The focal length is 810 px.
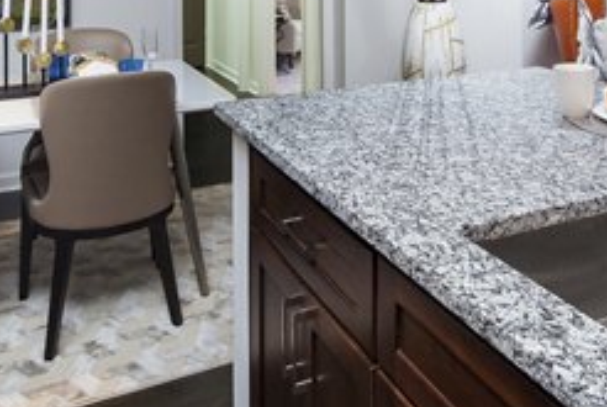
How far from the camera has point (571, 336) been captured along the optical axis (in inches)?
30.0

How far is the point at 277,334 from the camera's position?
1538 mm

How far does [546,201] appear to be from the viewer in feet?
3.74

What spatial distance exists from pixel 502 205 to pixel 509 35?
355 centimetres

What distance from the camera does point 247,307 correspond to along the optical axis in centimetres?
174

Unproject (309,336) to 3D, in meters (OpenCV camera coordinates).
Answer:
(0.01, 0.21, 1.35)

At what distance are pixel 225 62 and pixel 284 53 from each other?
570 mm

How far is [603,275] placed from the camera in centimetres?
118

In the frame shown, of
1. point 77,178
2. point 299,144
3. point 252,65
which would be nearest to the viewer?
point 299,144

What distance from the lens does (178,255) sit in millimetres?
3382

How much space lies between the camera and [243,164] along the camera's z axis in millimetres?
1715

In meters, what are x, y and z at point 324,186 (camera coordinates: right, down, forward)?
(0.03, -0.03, 1.24)

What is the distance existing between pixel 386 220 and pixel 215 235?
8.43ft

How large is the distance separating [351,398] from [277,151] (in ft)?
1.55

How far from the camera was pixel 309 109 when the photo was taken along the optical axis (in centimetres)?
179

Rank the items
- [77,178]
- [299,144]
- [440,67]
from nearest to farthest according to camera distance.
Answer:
[299,144] < [77,178] < [440,67]

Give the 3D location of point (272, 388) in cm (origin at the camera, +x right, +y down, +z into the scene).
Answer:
(-5, 35, 159)

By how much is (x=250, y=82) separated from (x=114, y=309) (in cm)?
424

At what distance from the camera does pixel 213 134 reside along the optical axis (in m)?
5.53

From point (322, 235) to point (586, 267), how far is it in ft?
1.31

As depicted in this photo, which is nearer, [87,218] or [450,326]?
[450,326]

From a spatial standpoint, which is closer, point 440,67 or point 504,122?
point 504,122

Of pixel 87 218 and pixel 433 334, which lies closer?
pixel 433 334
